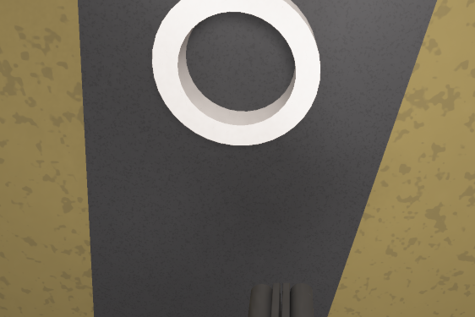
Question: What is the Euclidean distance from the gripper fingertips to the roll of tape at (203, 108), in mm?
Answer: It's 170 millimeters.

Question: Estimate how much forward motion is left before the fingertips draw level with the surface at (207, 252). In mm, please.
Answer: 183 millimeters more.

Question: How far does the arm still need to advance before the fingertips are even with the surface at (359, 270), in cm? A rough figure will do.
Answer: Something like 19 centimeters.

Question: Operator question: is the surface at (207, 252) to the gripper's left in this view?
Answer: Yes.

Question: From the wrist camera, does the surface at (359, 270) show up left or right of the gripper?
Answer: The surface at (359, 270)? right.

